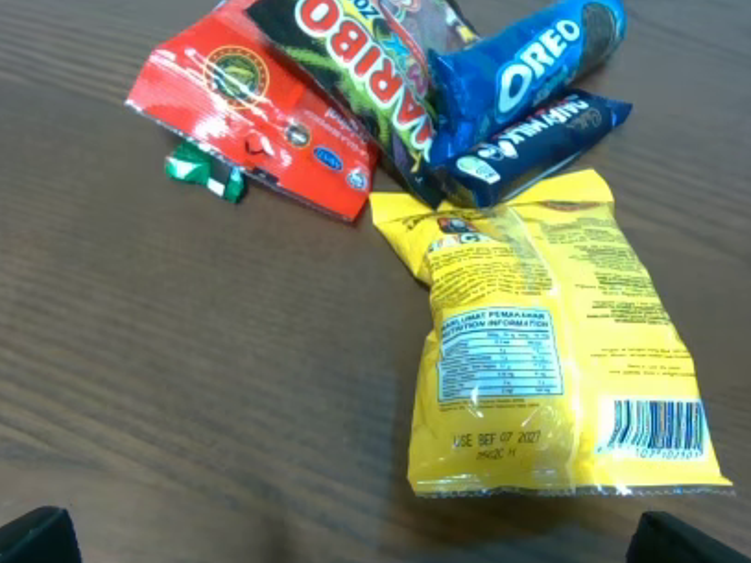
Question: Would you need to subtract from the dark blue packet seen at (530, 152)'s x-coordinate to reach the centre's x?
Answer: yes

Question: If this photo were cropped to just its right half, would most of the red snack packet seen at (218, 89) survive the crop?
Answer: no

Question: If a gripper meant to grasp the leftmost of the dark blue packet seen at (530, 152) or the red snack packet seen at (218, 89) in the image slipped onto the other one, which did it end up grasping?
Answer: the dark blue packet

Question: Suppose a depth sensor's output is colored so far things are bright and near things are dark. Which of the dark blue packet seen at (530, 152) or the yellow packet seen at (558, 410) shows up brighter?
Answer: the dark blue packet

